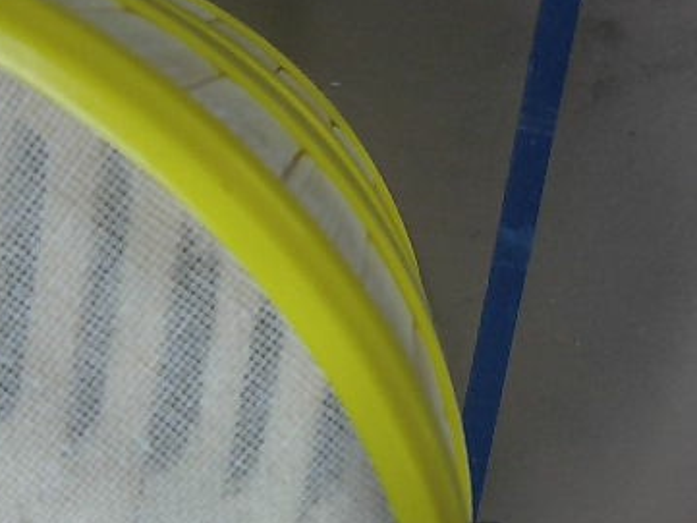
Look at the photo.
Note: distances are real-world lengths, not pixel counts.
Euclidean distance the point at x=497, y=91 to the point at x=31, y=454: 140 millimetres
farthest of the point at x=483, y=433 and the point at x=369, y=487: the point at x=483, y=433
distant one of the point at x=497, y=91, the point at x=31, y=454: the point at x=497, y=91
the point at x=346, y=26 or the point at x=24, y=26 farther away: the point at x=346, y=26
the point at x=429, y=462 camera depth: 123 millimetres
